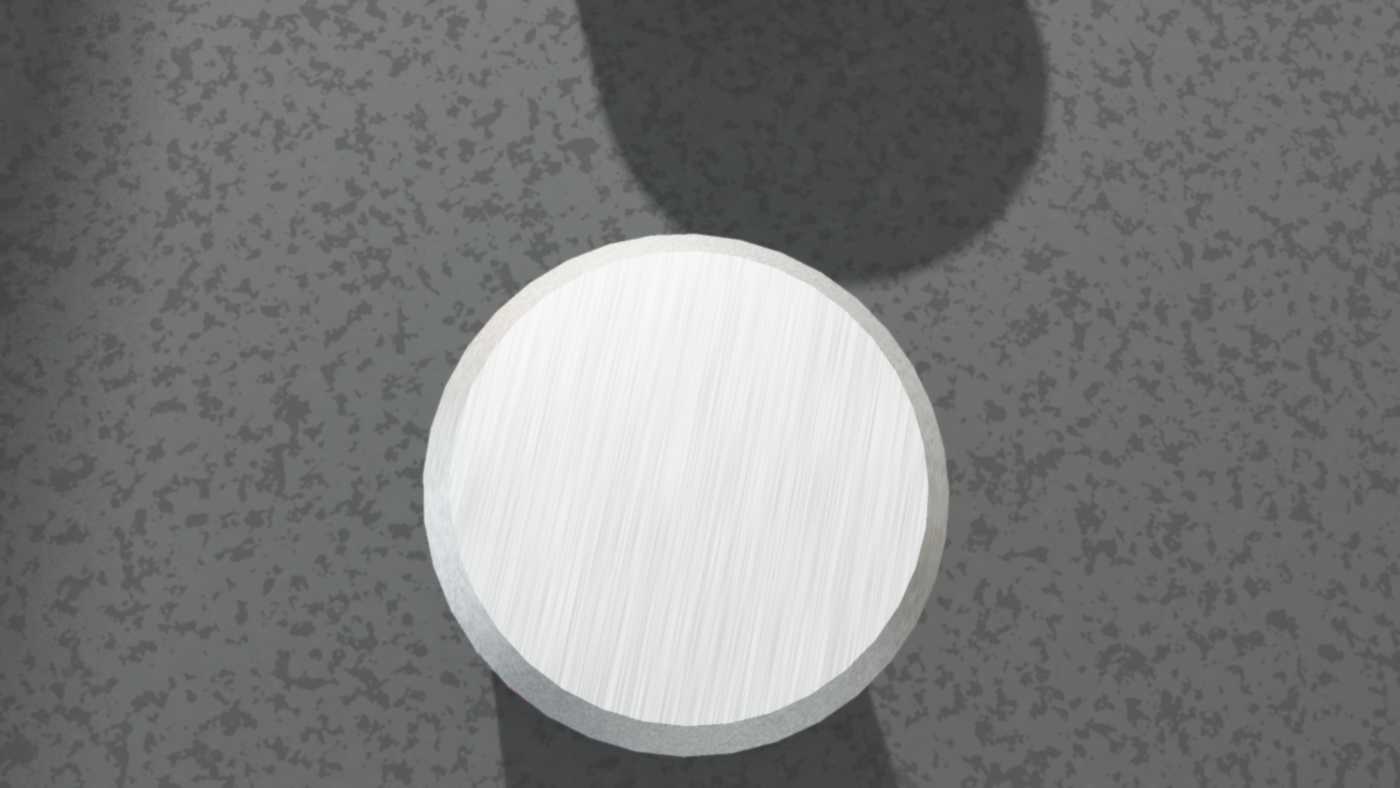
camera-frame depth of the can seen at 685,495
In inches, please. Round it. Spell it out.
Seven inches.
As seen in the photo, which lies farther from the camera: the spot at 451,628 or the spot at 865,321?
The spot at 451,628.
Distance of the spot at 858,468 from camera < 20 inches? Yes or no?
Yes.
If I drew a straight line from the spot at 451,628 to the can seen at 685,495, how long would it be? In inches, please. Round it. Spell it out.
Five inches.
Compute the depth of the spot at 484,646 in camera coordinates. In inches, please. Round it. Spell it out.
Seven inches.
